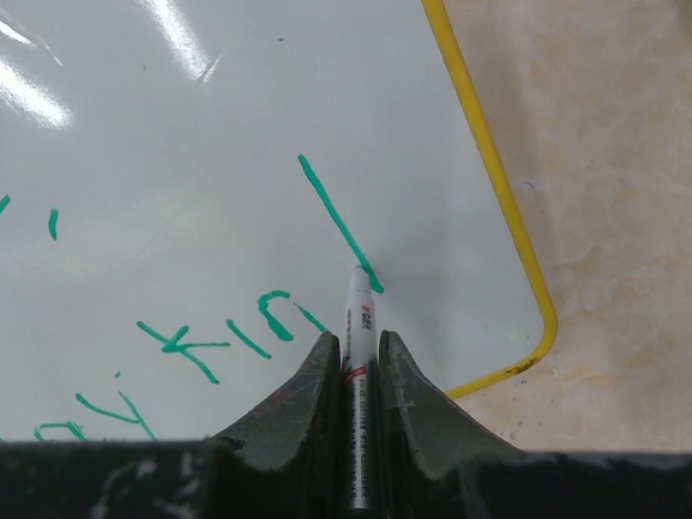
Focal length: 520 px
What distance separates the surface at x=40, y=416 from the camera? Report lengths in metres. ~0.247 m.
Ranking the surface at x=651, y=336 and the surface at x=64, y=158 by distance from the camera, which comes out farther? The surface at x=651, y=336.
Please tell me the depth of the surface at x=168, y=394 as seen from the camera. Report lengths in metres. ~0.241 m.
Compute the depth of the surface at x=52, y=263 in camera coordinates. Report lengths in metres. ~0.205 m.
Where along the depth axis is the surface at x=501, y=181, counting from the camera? Report lengths in metres. ~0.192 m.
